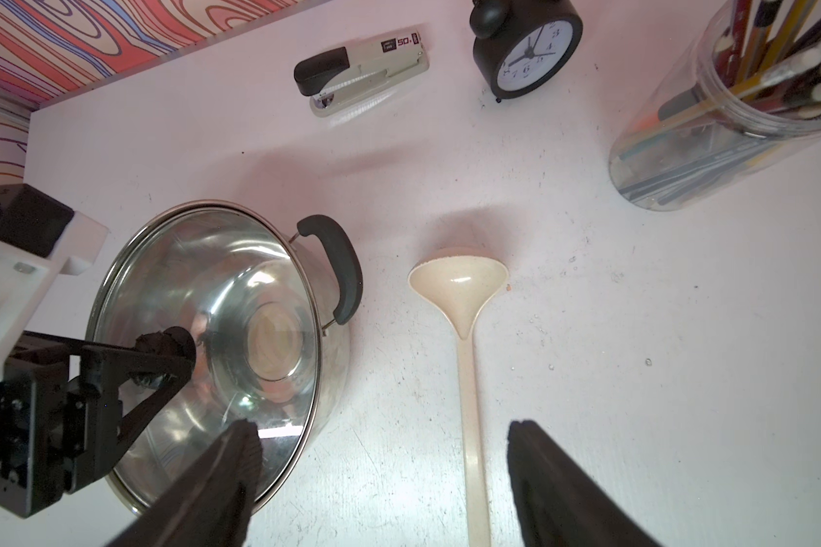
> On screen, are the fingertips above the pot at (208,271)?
No.
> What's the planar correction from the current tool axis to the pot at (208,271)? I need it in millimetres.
Left: 218 mm / down: 104 mm.
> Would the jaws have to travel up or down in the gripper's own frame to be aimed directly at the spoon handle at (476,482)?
Down.
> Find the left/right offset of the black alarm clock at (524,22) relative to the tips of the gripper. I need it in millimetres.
Right: 111 mm.
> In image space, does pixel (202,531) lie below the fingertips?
Yes.
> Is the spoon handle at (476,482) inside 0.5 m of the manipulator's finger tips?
Yes.
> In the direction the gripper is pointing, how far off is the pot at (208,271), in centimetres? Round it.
28 cm.
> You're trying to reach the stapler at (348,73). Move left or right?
Left.
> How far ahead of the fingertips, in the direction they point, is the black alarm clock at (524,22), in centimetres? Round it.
27 cm.
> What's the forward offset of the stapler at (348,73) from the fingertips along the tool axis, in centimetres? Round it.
35 cm.
